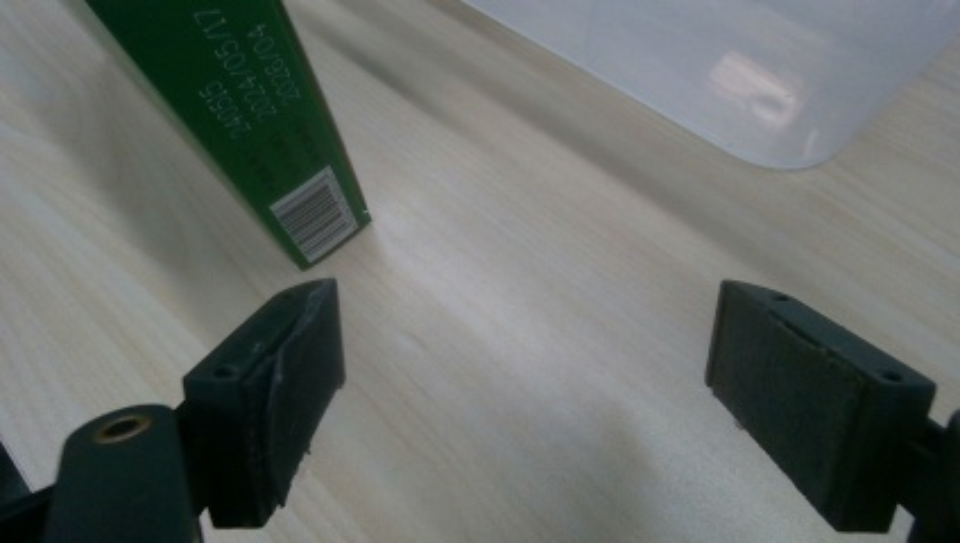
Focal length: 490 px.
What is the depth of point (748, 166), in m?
0.165
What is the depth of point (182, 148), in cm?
17.6
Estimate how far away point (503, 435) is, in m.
0.129
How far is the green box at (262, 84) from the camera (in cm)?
10.2
